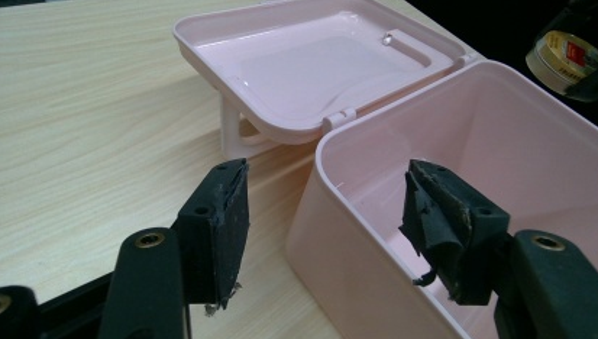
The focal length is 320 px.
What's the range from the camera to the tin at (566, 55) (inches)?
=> The depth is 11 inches.
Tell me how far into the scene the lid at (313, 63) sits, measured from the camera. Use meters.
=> I'd say 0.27 meters.
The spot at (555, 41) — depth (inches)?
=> Somewhere near 12 inches.
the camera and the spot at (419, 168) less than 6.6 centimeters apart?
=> No.
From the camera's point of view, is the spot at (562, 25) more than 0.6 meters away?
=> No.
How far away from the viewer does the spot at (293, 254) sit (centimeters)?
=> Maybe 24 centimeters.
